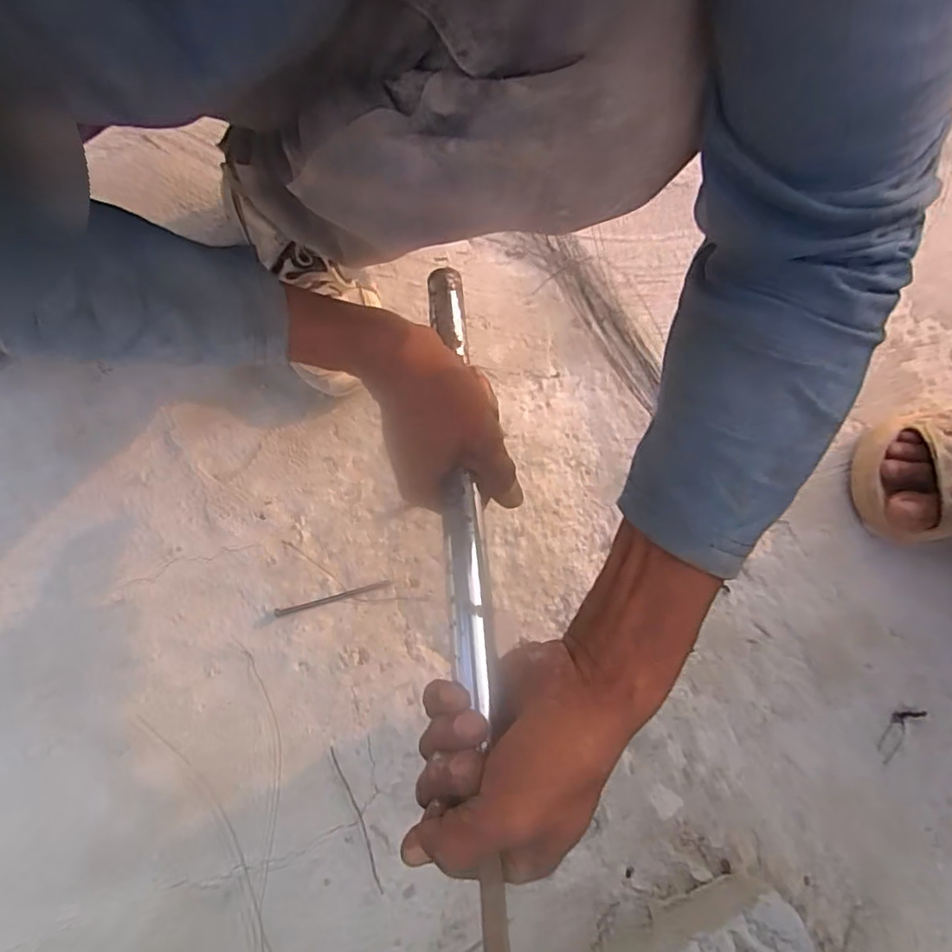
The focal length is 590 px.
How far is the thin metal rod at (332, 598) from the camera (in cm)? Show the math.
Edges: (272, 615), (391, 583)
Real size ≈ 10.5 cm
Apparent size = sqrt((391 - 272)^2 + (615 - 583)^2) = 123 px
Distance from the camera = focal length * real size / apparent size = 590 * 10.5 / 123 = 50.4 cm
